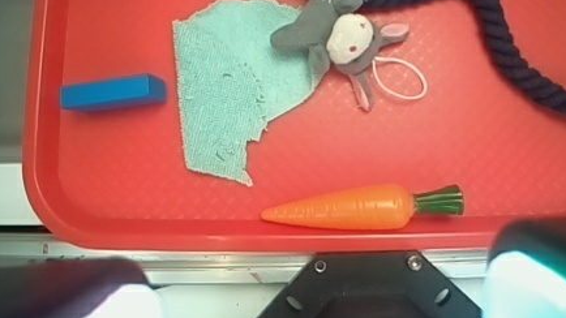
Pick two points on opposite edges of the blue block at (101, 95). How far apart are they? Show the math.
Physical size ~ 6.5 cm
Edge pixels: (60, 101), (166, 87)
Size in the image = sqrt((166 - 60)**2 + (101 - 87)**2) = 107 px
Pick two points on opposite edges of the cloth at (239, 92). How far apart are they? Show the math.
Physical size ~ 9.1 cm
Edge pixels: (179, 97), (315, 86)
Size in the image = sqrt((315 - 179)**2 + (97 - 86)**2) = 136 px
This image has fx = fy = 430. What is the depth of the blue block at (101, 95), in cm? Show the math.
Depth = focal length * physical size / size in the image = 430 * 6.5 / 107 = 26.1 cm
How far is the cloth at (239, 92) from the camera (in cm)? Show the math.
Depth = focal length * physical size / size in the image = 430 * 9.1 / 136 = 28.8 cm
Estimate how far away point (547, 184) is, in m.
0.28
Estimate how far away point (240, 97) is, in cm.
28.6
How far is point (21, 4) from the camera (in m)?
0.30
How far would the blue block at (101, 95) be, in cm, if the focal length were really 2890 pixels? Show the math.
Depth = focal length * physical size / size in the image = 2890 * 6.5 / 107 = 175.6 cm
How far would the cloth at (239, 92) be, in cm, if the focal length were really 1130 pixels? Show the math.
Depth = focal length * physical size / size in the image = 1130 * 9.1 / 136 = 75.6 cm
